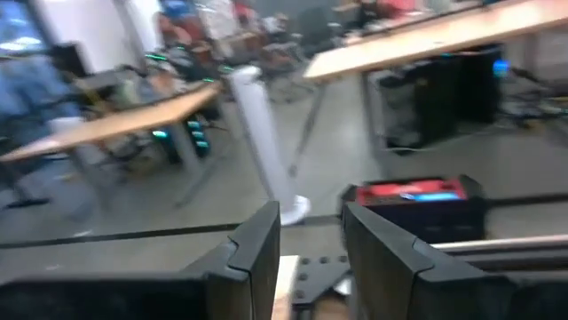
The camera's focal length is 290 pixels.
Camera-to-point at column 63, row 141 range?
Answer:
approx. 2.50 m
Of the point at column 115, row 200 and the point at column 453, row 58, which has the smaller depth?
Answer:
the point at column 453, row 58
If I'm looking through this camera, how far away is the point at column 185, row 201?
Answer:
approx. 2.42 m
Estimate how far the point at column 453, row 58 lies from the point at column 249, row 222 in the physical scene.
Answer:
approx. 2.24 m
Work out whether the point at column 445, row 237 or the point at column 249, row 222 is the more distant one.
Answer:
the point at column 445, row 237
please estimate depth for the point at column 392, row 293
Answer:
approx. 0.07 m
